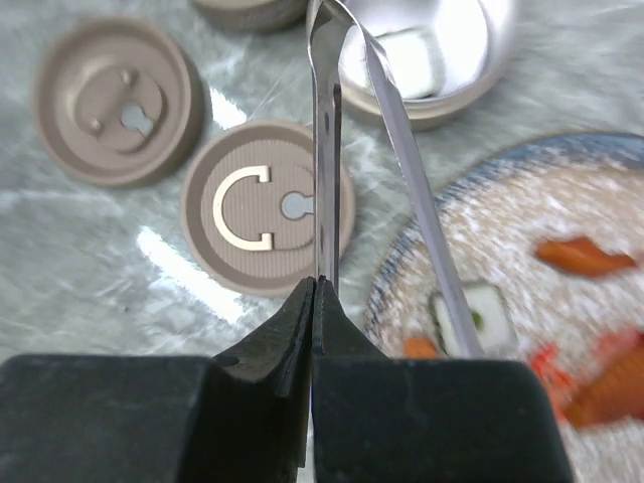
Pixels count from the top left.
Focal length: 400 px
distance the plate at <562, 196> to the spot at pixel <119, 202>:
30 centimeters
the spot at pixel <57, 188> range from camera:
29 centimeters
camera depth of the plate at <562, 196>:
25 centimeters
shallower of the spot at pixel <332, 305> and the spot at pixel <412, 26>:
The spot at pixel <332, 305>
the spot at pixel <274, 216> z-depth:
26 centimeters
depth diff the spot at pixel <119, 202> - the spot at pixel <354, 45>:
5 centimeters
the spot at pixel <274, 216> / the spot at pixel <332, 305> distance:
15 centimeters
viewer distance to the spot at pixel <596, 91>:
25 centimeters
